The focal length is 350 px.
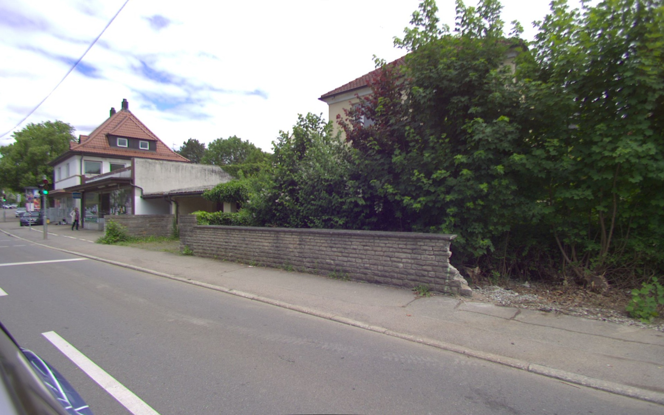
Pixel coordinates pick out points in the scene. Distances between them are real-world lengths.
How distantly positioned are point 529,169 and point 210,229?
27.1ft

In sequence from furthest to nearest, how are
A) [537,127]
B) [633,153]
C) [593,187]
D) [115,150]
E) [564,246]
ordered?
[115,150] > [564,246] > [537,127] > [593,187] > [633,153]

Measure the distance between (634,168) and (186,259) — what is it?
1087 centimetres

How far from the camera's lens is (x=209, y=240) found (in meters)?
10.3

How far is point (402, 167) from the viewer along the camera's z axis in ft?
25.5

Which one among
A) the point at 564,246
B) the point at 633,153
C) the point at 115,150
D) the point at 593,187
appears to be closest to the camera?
the point at 633,153

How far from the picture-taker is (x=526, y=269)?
26.5 feet

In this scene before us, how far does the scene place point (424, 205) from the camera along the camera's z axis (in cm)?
682

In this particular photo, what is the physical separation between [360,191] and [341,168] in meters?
0.92

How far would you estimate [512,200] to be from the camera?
22.2ft

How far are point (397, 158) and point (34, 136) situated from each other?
6594cm

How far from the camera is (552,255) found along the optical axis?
7449 millimetres

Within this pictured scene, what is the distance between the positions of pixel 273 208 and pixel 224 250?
1.81 meters

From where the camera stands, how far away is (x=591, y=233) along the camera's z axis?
260 inches

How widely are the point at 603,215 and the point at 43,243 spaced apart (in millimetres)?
21991

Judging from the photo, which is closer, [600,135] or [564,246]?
[600,135]

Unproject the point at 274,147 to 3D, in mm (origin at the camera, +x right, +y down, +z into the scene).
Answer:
(-1584, -1718, 10369)

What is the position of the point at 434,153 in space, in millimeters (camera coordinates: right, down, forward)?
(2147, -1034, 6895)

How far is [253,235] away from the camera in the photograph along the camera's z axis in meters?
9.08

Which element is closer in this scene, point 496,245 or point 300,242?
point 496,245

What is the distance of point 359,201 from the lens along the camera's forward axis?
834 centimetres

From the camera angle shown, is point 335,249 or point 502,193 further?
point 335,249

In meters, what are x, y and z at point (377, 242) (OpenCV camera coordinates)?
(0.97, 0.67, 6.65)
